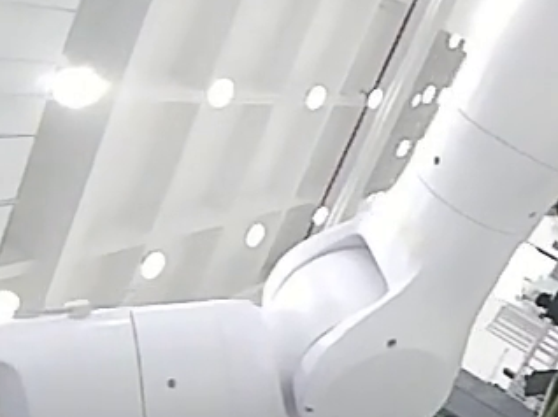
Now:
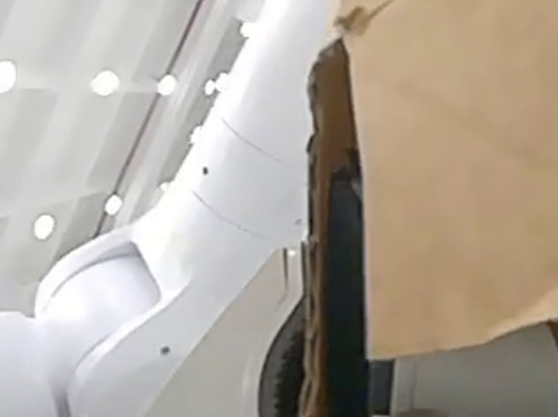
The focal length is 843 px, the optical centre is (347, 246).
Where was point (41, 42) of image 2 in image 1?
[257, 60]
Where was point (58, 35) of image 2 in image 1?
[273, 53]
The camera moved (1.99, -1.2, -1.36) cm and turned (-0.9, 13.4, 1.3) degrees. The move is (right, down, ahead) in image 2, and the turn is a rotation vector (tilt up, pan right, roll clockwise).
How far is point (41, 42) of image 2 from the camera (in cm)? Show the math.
Match in image 1: (257, 60)
Lens distortion: small
With the camera's turn undone = (257, 60) rotated by (0.9, -13.4, -1.3) degrees = (43, 40)
Shift in x = 43 - 41 = 2 px, too small to triangulate
Depth by eye ≈ 570.7 cm
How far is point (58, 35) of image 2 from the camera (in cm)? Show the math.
Match in image 1: (273, 53)
Lens distortion: small
With the camera's turn undone = (273, 53) rotated by (0.9, -13.4, -1.3) degrees = (61, 33)
Shift in x = 61 - 58 = 3 px, too small to triangulate
Depth by eye ≈ 582.3 cm
